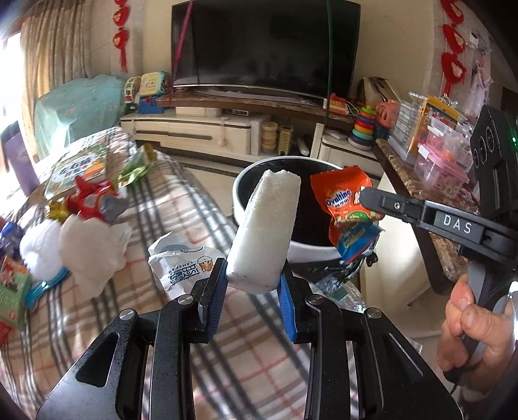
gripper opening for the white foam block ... 2.9 cm
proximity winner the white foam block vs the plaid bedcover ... The white foam block
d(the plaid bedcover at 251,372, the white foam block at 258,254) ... 10.9 cm
